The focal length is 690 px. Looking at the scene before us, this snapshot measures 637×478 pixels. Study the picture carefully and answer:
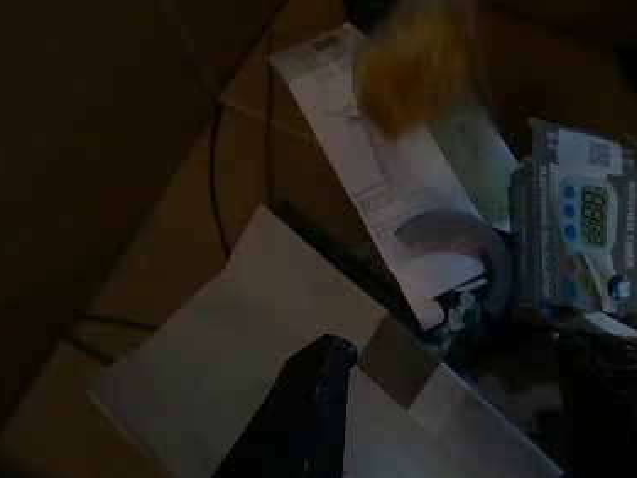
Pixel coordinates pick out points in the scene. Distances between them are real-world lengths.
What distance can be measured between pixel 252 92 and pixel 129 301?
13.8 centimetres

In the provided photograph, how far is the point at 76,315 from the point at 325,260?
0.143 m

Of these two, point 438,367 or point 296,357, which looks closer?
point 296,357

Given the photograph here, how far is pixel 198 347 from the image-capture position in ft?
1.149

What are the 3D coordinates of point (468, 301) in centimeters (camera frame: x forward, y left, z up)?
(32.4, -7.2, -3.0)

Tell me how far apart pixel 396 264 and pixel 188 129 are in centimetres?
15.6

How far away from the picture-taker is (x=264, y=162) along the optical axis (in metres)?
0.398

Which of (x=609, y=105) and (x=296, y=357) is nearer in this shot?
(x=296, y=357)

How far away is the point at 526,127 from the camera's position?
386mm

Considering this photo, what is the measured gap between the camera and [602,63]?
392 millimetres

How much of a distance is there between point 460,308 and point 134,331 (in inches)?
6.83

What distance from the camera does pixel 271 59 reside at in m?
0.378

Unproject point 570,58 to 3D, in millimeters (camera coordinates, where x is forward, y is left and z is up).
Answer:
(396, -148, 107)

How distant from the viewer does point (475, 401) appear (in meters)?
0.311

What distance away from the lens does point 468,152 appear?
35.3 cm

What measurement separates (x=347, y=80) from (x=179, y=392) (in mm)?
178

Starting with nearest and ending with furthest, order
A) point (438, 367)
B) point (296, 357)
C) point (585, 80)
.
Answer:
point (296, 357), point (438, 367), point (585, 80)

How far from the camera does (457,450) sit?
30.8 centimetres

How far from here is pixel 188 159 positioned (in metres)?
0.413

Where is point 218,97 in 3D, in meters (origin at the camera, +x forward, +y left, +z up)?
(0.417, 0.057, 0.083)

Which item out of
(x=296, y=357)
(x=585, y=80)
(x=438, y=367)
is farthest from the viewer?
(x=585, y=80)

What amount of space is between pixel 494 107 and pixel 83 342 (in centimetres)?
25.8

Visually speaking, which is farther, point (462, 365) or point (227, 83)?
point (227, 83)
